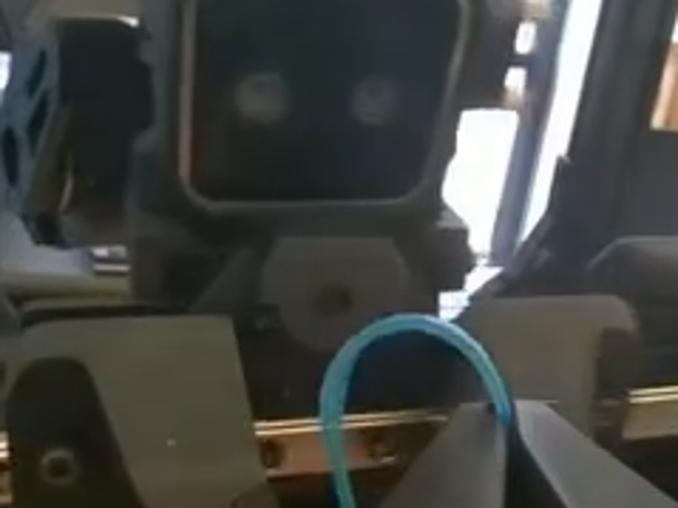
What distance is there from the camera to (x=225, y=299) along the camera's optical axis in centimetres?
15.7

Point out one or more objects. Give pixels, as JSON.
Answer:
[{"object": "blue rubber band", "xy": [404, 381]}]

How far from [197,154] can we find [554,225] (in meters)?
0.420

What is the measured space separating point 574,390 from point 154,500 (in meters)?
0.064

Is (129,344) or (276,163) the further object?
(276,163)

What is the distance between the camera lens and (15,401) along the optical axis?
0.400 ft

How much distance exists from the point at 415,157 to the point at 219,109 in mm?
35

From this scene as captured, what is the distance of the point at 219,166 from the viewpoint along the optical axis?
0.155m

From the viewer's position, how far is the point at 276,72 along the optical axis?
0.484 feet

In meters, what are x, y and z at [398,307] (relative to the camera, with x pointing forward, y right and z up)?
(0.163, 0.011, -0.010)

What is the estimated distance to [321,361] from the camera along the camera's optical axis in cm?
15.7

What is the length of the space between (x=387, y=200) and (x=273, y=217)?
0.067 feet

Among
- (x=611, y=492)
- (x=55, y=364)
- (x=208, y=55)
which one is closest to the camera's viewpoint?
(x=611, y=492)

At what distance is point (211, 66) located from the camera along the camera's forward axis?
0.145 metres

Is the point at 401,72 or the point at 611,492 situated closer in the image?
the point at 611,492

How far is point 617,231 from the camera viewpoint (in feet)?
1.774

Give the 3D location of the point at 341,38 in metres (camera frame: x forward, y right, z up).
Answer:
(0.146, 0.001, 0.034)

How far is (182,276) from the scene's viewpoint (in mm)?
163
